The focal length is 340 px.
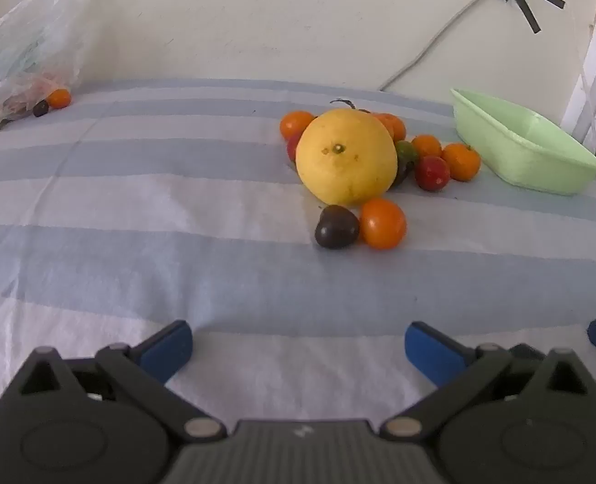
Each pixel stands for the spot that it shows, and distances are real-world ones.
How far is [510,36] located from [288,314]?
0.59m

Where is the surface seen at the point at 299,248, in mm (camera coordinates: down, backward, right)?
(4, -206, 1)

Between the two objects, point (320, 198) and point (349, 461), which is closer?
point (349, 461)

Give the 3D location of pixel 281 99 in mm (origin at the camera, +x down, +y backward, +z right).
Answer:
(-177, -397, -21)

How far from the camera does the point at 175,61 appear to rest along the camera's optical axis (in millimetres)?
424

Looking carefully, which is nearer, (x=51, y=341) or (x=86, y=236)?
(x=51, y=341)

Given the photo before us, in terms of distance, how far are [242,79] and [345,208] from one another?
1.175 ft

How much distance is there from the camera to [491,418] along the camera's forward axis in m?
0.06

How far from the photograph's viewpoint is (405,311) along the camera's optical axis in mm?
179

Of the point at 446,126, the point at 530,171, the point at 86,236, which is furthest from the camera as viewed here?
the point at 446,126

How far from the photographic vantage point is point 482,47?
43.8 centimetres

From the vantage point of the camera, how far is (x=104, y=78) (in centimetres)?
41.6

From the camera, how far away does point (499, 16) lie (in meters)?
0.39

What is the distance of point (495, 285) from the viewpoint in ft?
0.65

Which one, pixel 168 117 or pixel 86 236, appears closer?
pixel 86 236

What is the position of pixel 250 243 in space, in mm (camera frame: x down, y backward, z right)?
(1, -205, -29)

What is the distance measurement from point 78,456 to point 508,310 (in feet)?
0.74

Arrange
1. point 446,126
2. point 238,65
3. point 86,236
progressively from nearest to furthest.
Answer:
point 86,236 < point 446,126 < point 238,65

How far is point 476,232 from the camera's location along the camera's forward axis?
236mm

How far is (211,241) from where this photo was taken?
0.20m

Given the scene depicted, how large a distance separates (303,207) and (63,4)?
452 mm

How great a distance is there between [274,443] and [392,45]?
0.53 m

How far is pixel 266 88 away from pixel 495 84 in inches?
15.99
